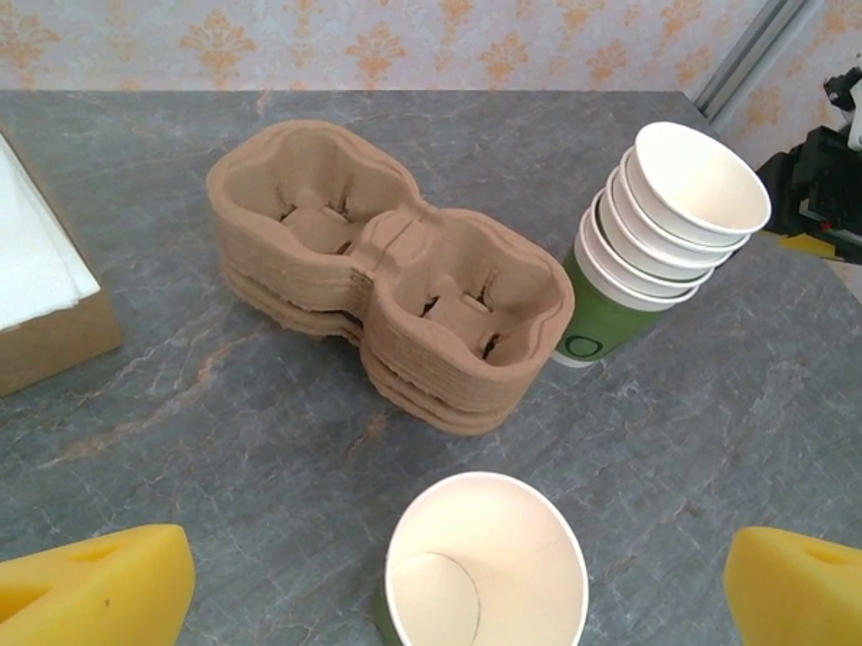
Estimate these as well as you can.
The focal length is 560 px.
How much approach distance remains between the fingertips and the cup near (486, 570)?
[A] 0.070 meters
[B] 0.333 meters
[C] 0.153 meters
[C] 0.153 meters
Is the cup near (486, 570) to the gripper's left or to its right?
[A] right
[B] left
[A] right
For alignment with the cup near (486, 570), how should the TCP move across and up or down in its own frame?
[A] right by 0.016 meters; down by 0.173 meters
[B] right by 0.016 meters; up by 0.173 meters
[A] right by 0.016 meters; down by 0.173 meters
